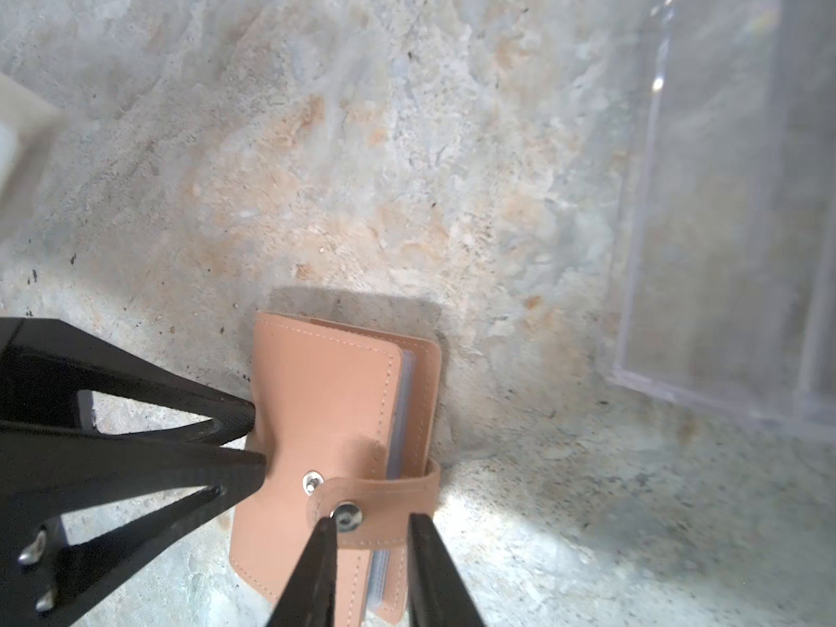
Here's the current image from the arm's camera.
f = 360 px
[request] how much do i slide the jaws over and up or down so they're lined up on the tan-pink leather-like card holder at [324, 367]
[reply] left: 20 millimeters, then up: 14 millimeters
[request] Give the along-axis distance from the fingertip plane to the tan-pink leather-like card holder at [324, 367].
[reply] approx. 54 millimeters
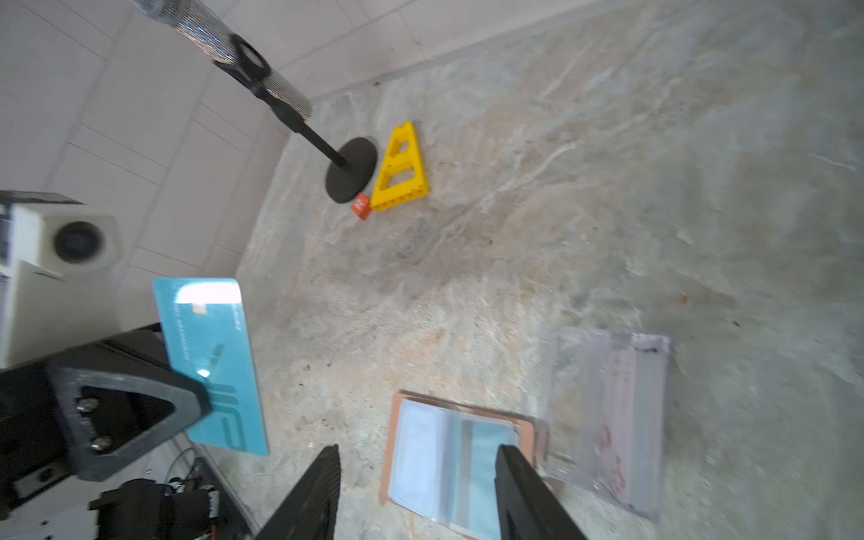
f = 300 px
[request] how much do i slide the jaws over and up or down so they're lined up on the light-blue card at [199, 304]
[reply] left: 108 millimeters, then up: 15 millimeters
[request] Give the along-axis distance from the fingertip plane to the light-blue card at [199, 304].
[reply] approx. 65 millimeters
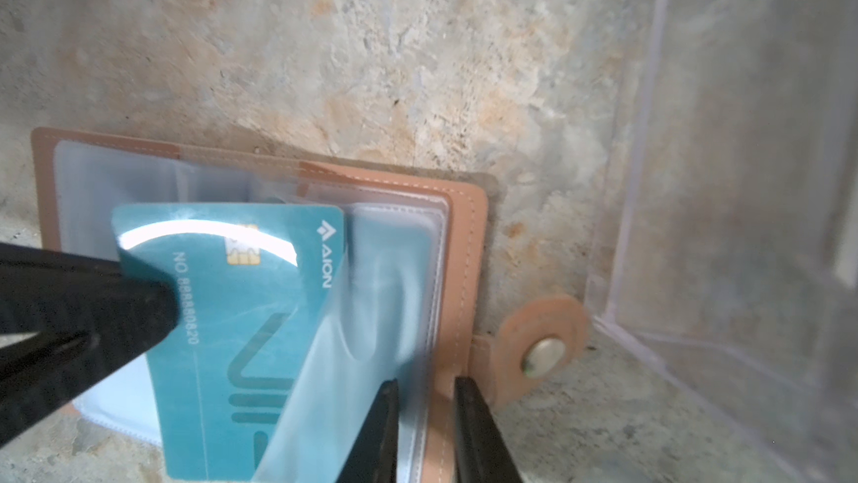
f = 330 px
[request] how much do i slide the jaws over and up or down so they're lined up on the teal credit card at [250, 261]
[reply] left: 51 millimeters, then up: 32 millimeters
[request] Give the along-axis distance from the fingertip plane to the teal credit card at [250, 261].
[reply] approx. 14 millimeters
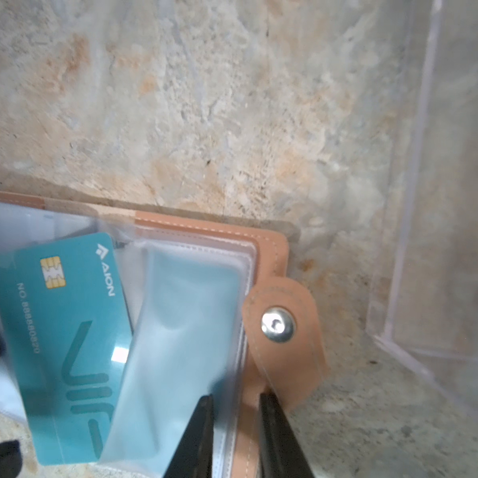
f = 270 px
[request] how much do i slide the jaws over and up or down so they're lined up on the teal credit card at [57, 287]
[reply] left: 78 millimeters, then up: 25 millimeters
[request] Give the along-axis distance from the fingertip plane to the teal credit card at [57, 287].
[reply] approx. 33 millimeters
